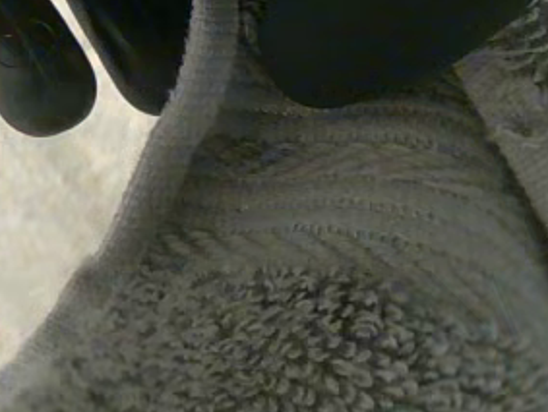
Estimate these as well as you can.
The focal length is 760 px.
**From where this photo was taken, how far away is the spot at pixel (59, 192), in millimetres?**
677 millimetres

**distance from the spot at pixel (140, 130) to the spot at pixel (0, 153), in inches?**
5.1 inches

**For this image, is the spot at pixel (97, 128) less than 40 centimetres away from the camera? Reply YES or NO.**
NO

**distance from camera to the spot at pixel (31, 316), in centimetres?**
64.5 centimetres

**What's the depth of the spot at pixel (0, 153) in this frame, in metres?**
0.669 metres

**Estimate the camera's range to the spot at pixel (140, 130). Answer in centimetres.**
71.9 centimetres

